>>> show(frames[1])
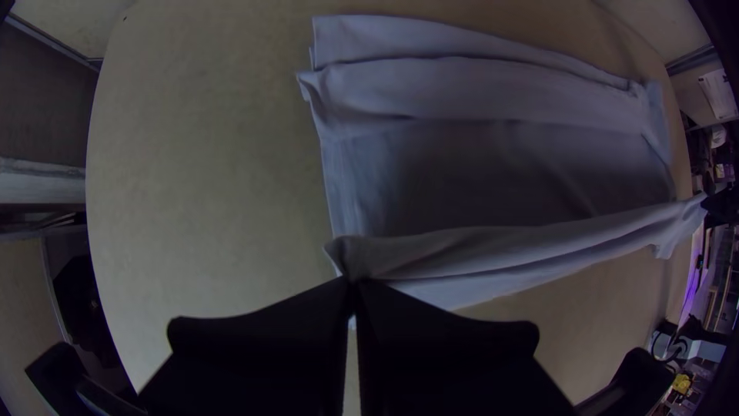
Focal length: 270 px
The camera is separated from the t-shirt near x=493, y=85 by 179 millimeters.
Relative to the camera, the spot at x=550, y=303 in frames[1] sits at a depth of 202 millimeters.
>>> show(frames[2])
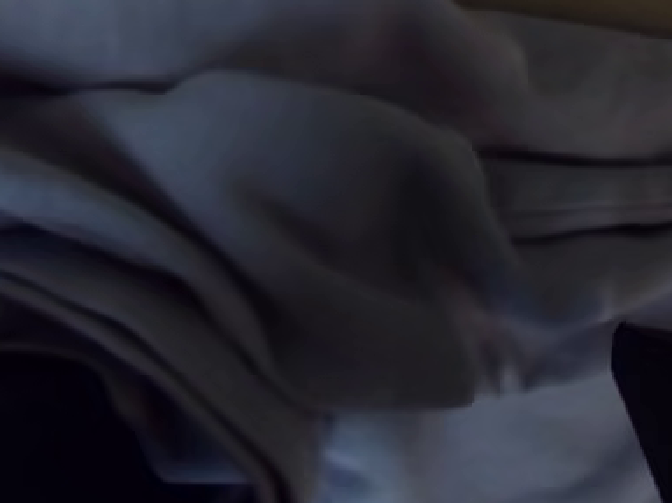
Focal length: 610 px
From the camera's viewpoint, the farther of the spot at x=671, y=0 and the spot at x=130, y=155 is the spot at x=671, y=0.
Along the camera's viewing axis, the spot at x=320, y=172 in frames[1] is 196 millimeters out.
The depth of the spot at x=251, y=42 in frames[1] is 193 millimeters.
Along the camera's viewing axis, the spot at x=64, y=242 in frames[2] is 94 millimeters out.
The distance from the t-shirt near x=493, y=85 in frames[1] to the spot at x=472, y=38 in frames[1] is 47 millimeters.
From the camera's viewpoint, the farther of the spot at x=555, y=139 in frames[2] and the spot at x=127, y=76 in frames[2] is the spot at x=555, y=139 in frames[2].
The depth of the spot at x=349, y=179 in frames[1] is 189 millimeters.
